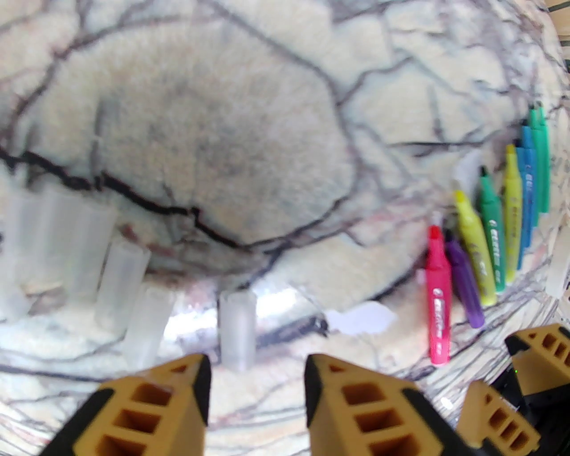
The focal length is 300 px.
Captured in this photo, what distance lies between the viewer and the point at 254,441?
0.495ft

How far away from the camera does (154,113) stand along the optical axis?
0.099m

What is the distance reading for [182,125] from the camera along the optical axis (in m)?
0.102

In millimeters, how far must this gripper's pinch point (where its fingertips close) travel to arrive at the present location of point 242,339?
27

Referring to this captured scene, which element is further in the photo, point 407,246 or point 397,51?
point 407,246

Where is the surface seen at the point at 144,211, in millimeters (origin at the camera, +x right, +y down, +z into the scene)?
(-43, -3, 105)

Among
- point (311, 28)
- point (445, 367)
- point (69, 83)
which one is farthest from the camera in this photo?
point (445, 367)

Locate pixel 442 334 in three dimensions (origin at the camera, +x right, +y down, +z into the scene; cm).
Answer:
(12.2, 7.6, 15.6)

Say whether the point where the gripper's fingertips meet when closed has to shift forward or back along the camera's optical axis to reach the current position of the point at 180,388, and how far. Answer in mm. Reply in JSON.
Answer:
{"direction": "back", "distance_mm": 26}

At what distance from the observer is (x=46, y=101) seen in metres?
0.084

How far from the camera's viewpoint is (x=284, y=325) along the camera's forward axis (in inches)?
5.24

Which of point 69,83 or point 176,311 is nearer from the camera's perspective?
point 69,83

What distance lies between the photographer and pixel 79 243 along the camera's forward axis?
3.95 inches

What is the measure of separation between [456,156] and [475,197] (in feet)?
0.124

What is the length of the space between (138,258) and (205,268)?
0.090 feet

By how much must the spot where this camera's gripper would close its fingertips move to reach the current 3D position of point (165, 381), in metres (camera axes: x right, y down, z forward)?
(-0.020, -0.002, -0.023)

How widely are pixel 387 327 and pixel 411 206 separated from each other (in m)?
0.072

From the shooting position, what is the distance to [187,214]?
110 mm

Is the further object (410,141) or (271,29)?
(410,141)

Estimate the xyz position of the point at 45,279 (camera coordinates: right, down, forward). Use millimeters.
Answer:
(-90, 26, 98)

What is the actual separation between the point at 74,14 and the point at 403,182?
0.170 metres

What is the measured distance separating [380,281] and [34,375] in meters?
0.194

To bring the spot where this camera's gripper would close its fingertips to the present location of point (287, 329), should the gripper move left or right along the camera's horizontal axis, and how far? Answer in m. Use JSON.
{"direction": "right", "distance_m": 0.019}

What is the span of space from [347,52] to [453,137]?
0.083 metres

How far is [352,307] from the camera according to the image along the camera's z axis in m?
0.142

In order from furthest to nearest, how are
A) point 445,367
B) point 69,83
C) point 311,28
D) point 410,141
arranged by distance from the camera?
1. point 445,367
2. point 410,141
3. point 311,28
4. point 69,83

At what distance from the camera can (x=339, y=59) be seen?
112 mm
